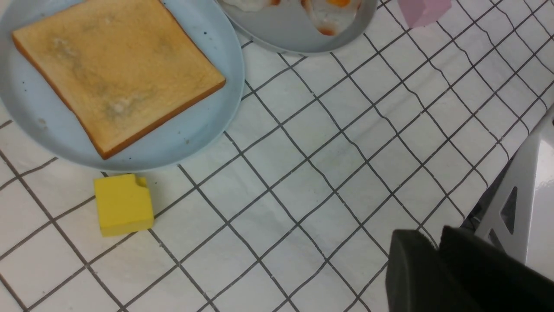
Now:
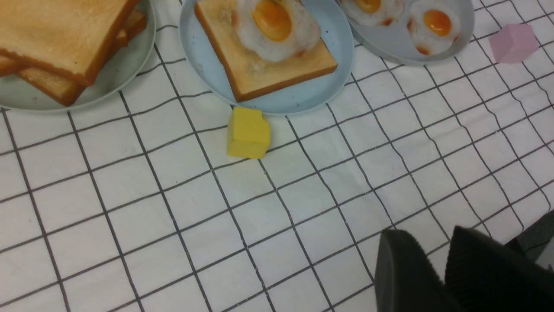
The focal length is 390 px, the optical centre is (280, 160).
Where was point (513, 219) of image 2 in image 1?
[453, 211]
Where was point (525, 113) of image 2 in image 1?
[447, 83]
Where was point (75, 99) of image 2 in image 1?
out of view
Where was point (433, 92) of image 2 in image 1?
[345, 84]
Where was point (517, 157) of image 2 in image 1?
[447, 137]
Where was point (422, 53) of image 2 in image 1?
[326, 35]
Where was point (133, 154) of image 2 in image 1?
out of view
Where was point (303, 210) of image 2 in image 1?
[218, 279]
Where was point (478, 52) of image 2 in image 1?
[388, 20]
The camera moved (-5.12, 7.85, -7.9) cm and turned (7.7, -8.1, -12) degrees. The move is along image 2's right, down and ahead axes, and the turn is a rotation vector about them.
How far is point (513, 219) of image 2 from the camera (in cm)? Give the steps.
Same point in image 1: (453, 211)
Lens distortion: small
Without the rotation = (453, 211) rotated by (-7.7, 8.1, 12) degrees = (509, 317)
Disparity in y = 317 - 219 = 98 px
Pixels from centre = 317 - 160 = 157 px
Depth = (focal length × move down - pixels from centre × move ahead) / disparity = (390 × 7.85 - 157 × (-7.9)) / 98 = (3061.5 - (-1240.3)) / 98 = 4301.8 / 98 = 43.9 cm
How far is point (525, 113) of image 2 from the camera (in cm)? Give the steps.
Same point in image 1: (447, 83)
Lens distortion: small
Without the rotation = (447, 83) rotated by (-7.7, 8.1, 12) degrees = (522, 177)
Disparity in y = 177 - 113 = 64 px
Pixels from centre = 177 - 160 = 17 px
Depth = (focal length × move down - pixels from centre × move ahead) / disparity = (390 × 7.85 - 17 × (-7.9)) / 64 = (3061.5 - (-134.3)) / 64 = 3195.8 / 64 = 49.9 cm
